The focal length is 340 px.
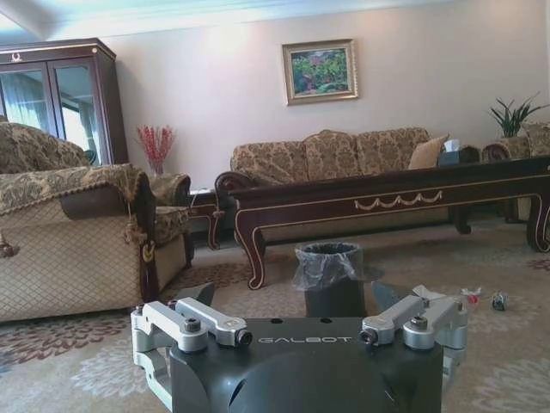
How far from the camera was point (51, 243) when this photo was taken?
1443mm

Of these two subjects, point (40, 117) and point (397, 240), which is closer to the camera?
point (397, 240)

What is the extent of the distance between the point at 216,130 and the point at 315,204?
2.356 m

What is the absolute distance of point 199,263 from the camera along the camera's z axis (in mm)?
2485

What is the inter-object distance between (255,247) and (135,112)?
2.719 m

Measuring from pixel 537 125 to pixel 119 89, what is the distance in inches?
153.22

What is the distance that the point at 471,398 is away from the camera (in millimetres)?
739

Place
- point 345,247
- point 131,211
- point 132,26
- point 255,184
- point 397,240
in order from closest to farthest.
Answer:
point 345,247, point 131,211, point 397,240, point 255,184, point 132,26

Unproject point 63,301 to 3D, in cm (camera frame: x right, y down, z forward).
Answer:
(-93.1, 39.2, 146.8)

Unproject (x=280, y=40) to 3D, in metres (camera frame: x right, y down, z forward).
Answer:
(0.044, -1.864, 3.688)

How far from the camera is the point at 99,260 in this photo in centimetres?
146.4

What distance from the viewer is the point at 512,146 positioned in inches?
101.59

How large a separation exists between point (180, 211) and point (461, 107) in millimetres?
3426

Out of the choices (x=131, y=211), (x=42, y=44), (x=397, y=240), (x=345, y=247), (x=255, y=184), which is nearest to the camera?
(x=345, y=247)

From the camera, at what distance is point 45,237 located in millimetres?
1438

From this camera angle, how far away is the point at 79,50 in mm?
3186

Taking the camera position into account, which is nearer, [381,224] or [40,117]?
[381,224]

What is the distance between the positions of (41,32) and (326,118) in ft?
10.397

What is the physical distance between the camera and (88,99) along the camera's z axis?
3.289 meters

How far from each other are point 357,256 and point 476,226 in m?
2.030

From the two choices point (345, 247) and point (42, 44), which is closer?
point (345, 247)

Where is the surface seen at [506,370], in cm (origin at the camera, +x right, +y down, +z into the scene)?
(56.5, 39.0, 82.6)

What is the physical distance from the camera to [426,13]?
3729mm
